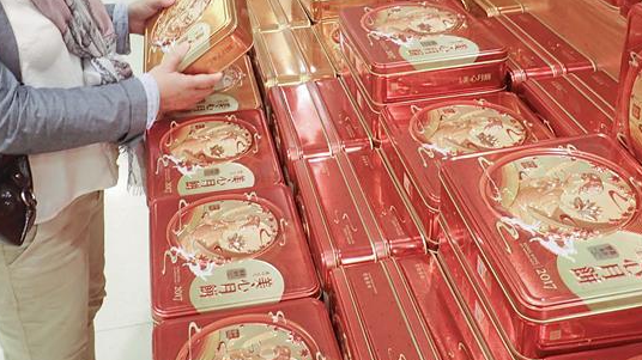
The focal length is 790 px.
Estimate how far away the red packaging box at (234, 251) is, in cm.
123.9
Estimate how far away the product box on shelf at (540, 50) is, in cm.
150.1
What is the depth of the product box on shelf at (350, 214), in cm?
130.4
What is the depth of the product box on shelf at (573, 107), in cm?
134.0
